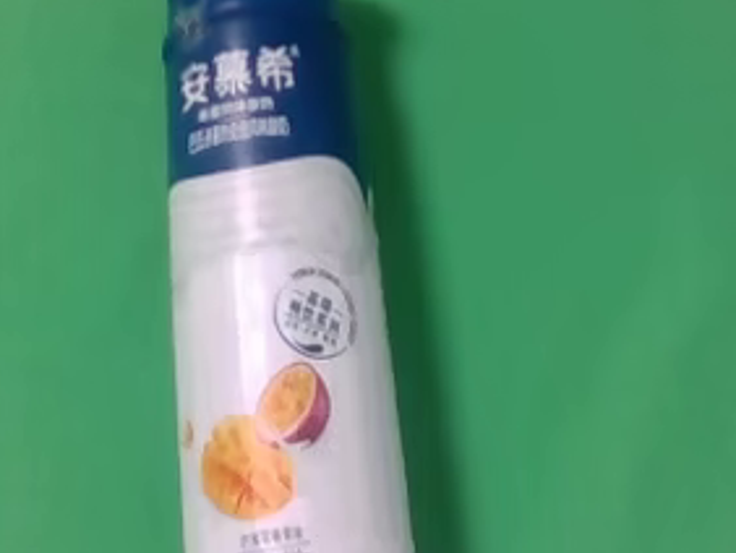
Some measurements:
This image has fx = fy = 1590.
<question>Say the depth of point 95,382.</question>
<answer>About 38.2 cm.</answer>
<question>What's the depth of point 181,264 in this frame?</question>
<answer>About 35.7 cm.</answer>
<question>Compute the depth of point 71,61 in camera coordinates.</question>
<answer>About 40.9 cm.</answer>
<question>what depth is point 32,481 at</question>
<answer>About 37.3 cm.</answer>
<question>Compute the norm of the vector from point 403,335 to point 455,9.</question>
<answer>About 9.2 cm.</answer>
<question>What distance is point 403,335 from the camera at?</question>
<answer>About 39.2 cm.</answer>
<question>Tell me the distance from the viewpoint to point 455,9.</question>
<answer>About 42.3 cm.</answer>
